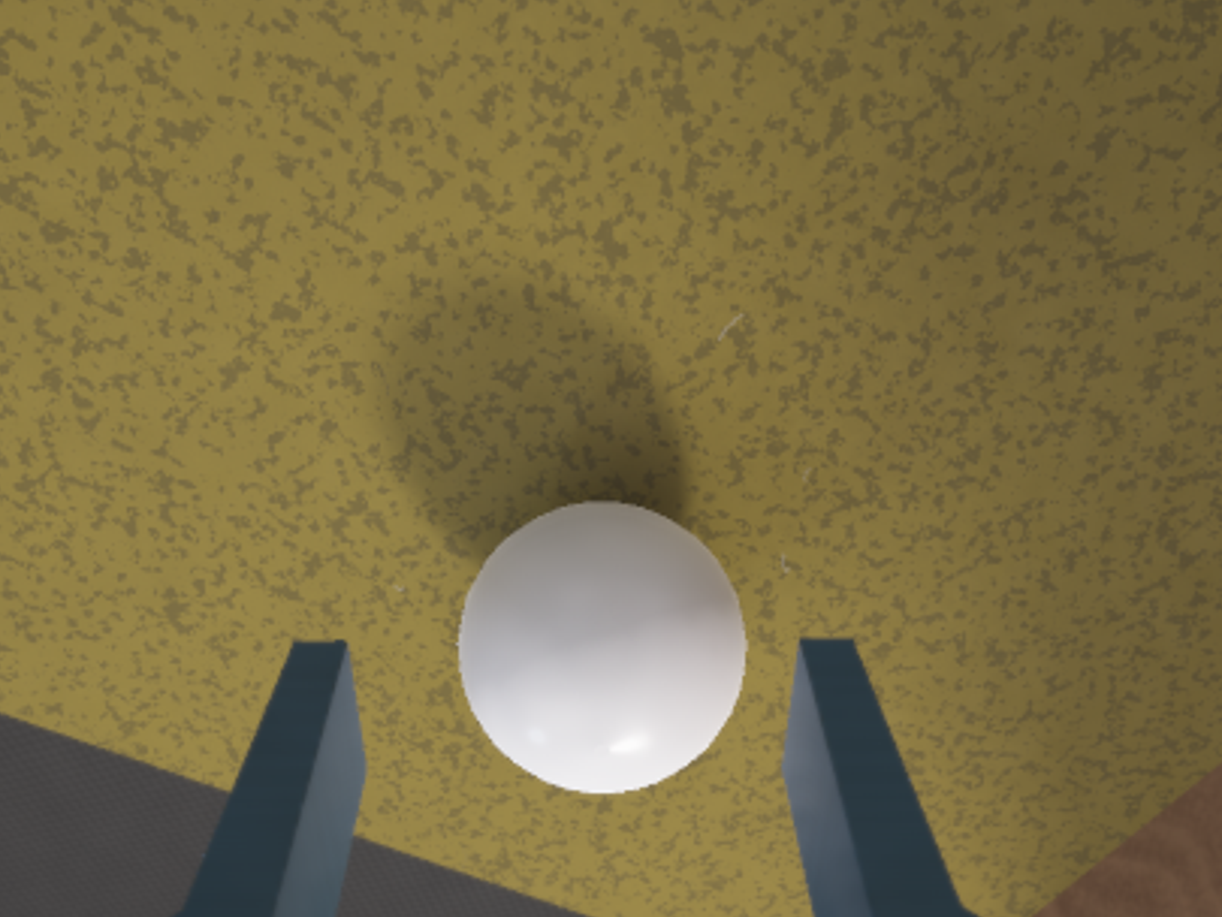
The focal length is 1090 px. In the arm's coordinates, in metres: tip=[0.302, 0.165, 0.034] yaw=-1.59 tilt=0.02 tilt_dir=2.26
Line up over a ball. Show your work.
Ball: at (601, 647)
Where the gripper would land: (583, 373)
Error right in the picture ≈ 0.004 m
Error up in the picture ≈ -0.027 m
Picture right, in the arm's axes = (cos(yaw), sin(yaw)) = (cos(-1.59), sin(-1.59)) = (-0.019, -1.000)
Picture up, in the arm's axes = (-sin(yaw), cos(yaw)) = (1.000, -0.019)
Move = error right · picture right + error up · picture up = 0.004 · (-0.019, -1.000) + (-0.027) · (1.000, -0.019) = (-0.027, -0.003) m
Target = tip + move = (0.302, 0.165) + (-0.027, -0.003) = (0.275, 0.162) m
Distance to move = √((-0.027)² + (-0.003)²) = 0.027 m
Lined up to begin with (within 0.02 m)? 0.027 ≥ 0.02, so no
